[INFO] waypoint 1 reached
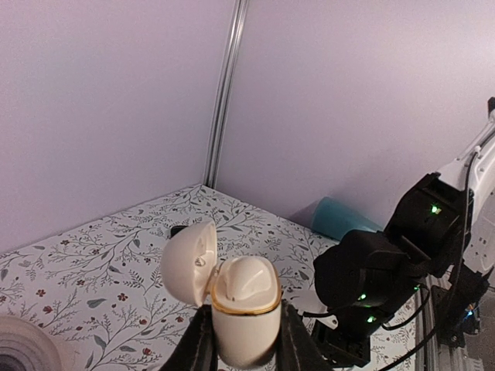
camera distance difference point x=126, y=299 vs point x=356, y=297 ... 177 millimeters
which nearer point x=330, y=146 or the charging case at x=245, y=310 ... the charging case at x=245, y=310
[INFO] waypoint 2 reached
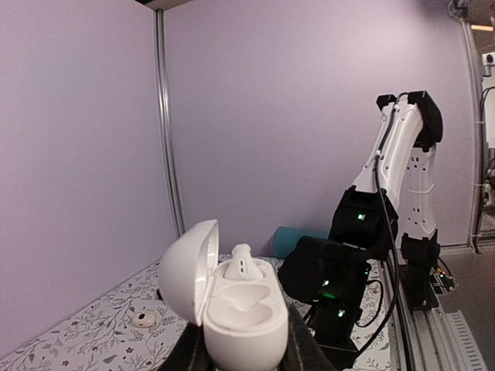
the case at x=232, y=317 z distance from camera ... 65 millimeters
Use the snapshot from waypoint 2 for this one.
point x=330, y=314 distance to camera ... 286 millimeters
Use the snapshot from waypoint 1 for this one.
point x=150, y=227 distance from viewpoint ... 570 millimeters
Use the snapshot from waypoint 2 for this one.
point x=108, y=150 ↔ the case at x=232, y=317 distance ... 746 millimeters
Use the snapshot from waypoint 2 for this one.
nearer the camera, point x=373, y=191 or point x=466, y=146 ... point x=373, y=191
